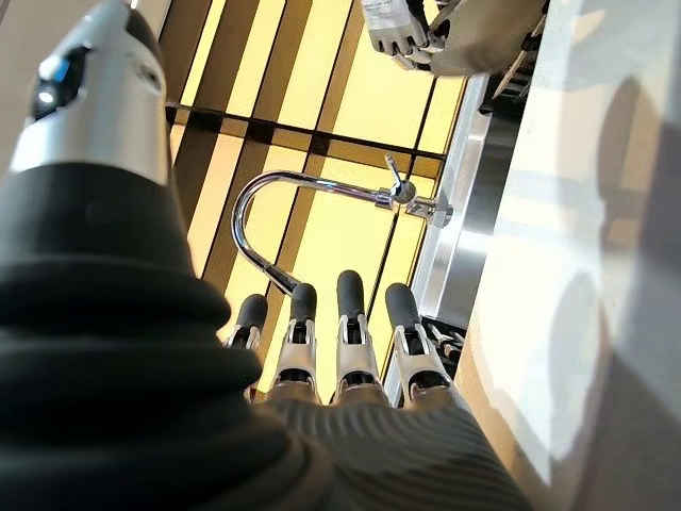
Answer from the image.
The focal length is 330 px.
[request] Which one is closer to the lens, the point at column 426, row 306 or the point at column 335, row 264, in this image?
[reply] the point at column 426, row 306
[request] Tell me how far into the scene the point at column 382, row 181 sits, measured from the camera.
[reply] 0.784 m
[request] Straight-line distance, the point at column 335, row 264 to the point at column 382, row 181?
[reply] 0.226 m
